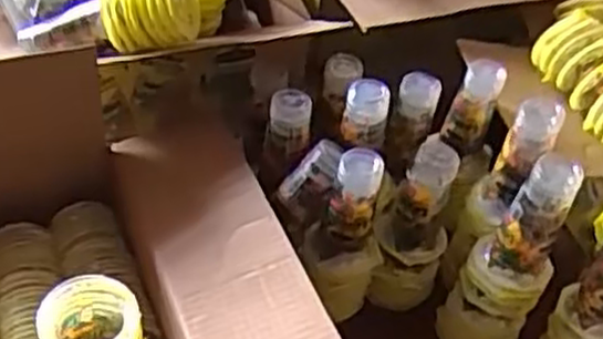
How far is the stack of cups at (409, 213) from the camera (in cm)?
84.5
